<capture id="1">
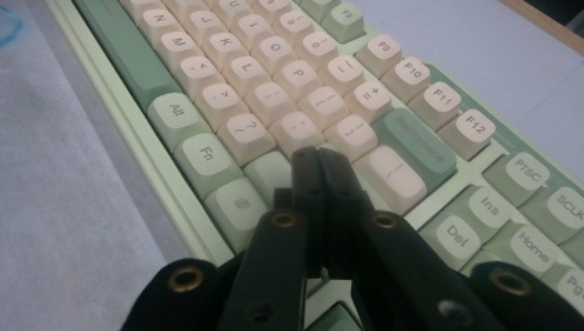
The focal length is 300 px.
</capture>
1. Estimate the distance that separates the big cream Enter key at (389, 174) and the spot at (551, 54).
approx. 10.0 in
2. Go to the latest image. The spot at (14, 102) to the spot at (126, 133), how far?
approx. 2.6 in
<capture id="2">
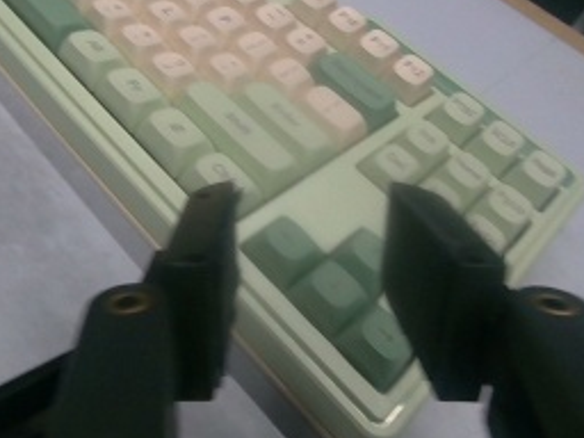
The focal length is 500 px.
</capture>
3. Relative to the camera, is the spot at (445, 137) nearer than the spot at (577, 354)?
no
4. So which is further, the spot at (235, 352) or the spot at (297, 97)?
the spot at (297, 97)
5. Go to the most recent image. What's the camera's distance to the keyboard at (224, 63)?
approx. 7.3 in
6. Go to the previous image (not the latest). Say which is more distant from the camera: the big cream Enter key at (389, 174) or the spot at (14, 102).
the spot at (14, 102)
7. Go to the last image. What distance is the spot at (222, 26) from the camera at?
approx. 7.8 in
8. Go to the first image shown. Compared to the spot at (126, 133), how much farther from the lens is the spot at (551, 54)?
approx. 5.4 in
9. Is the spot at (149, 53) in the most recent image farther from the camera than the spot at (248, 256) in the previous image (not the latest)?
yes
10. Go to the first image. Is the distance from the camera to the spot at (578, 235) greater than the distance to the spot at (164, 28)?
no
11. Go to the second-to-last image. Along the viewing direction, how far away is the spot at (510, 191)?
approx. 4.8 in
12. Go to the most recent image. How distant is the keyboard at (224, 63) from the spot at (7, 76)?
approx. 3.3 in
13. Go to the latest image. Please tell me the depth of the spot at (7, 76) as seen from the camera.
approx. 7.2 in
